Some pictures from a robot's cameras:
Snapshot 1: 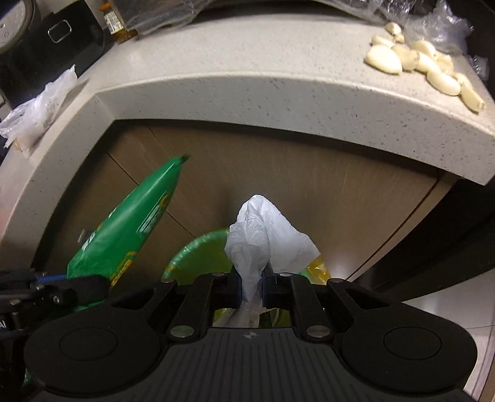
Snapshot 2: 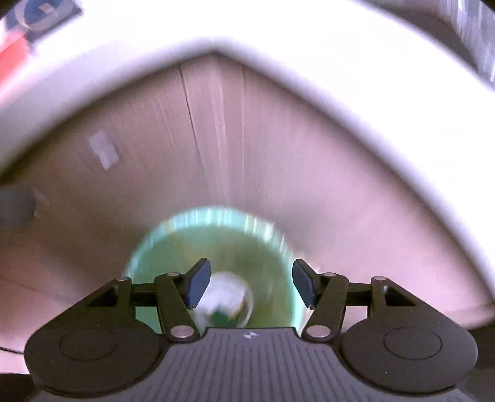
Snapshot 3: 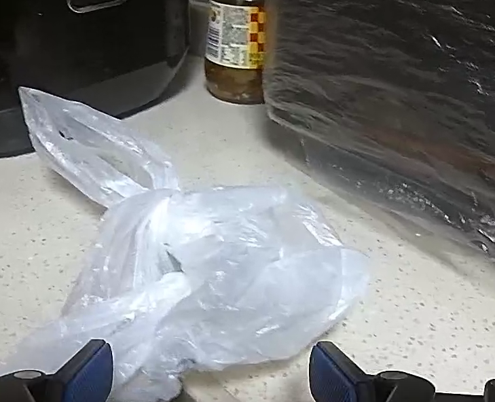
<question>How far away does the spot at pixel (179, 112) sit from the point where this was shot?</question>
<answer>Around 0.433 m.</answer>
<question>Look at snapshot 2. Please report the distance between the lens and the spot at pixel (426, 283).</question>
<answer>Around 0.182 m.</answer>
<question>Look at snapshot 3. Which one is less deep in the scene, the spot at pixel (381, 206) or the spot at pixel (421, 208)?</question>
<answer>The spot at pixel (421, 208).</answer>
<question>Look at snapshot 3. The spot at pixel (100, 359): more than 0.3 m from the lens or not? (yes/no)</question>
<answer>No.</answer>
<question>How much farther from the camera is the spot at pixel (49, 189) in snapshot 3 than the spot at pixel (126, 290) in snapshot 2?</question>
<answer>0.256 m.</answer>
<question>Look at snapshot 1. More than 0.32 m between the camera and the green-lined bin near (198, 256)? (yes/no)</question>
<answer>Yes.</answer>
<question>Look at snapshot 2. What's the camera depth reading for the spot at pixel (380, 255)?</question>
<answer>Around 0.228 m.</answer>
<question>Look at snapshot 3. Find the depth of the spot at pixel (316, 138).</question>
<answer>Around 0.320 m.</answer>
